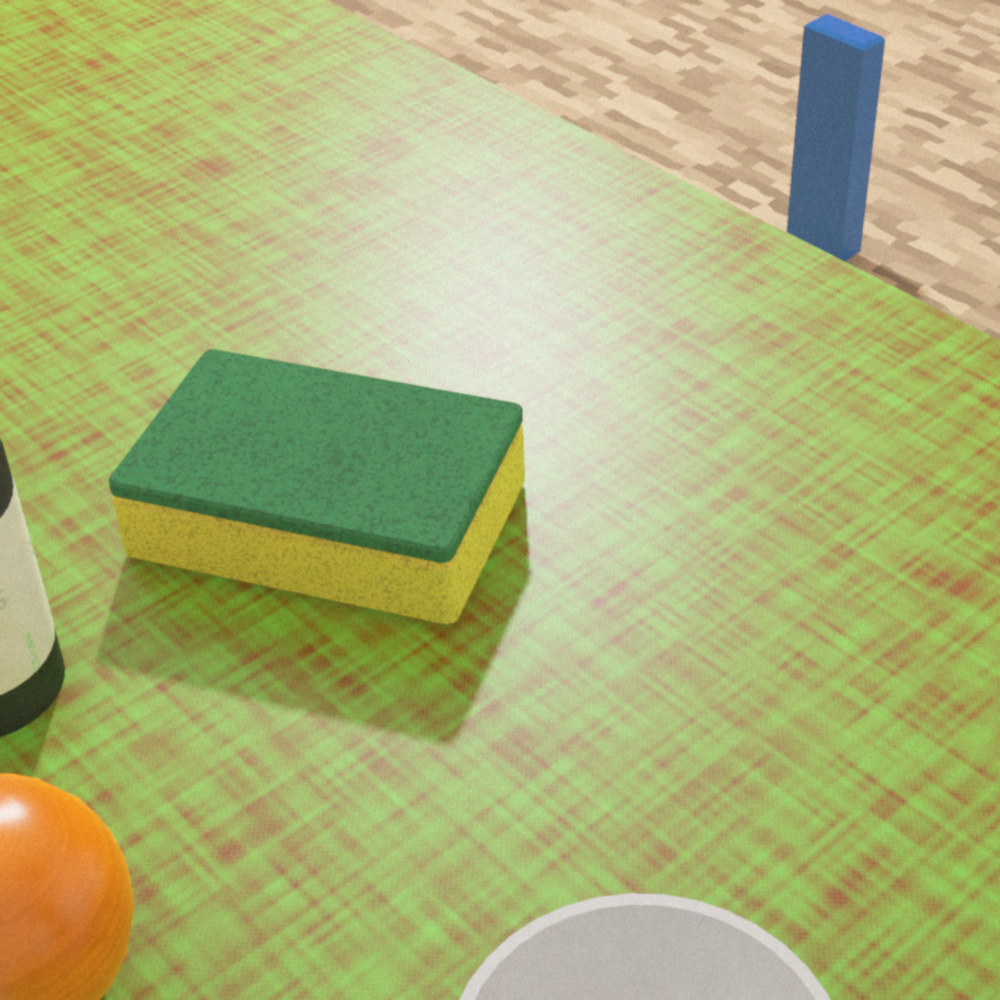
The sponge at pixel (323, 483) lies at roughly 49.8 cm from the camera.
Point (20, 259) is at a depth of 64.6 cm.
Of point (22, 274) and point (734, 955), the camera is farther from point (22, 274).
The depth of point (571, 121) is 204.0 cm.
Seen from the camera, point (51, 659) lies at a depth of 47.5 cm.
The sponge at pixel (323, 483) and point (22, 274) are 20.1 cm apart.
From the viewpoint of this photo, point (5, 641) is 45.4 cm away.
Point (287, 644) sits 49.3 cm from the camera.
